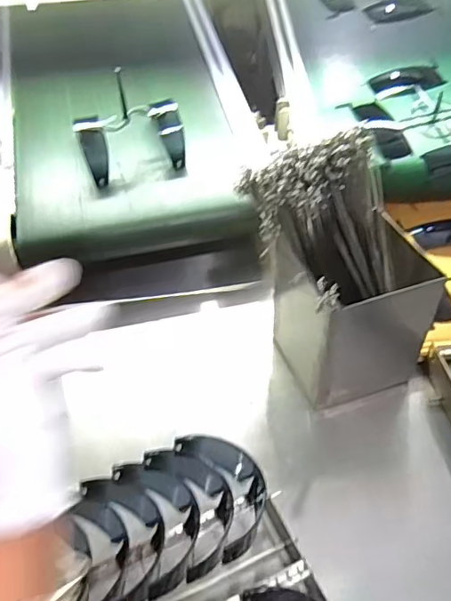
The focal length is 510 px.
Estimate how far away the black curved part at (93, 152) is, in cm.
87.9
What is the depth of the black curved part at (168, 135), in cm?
89.4
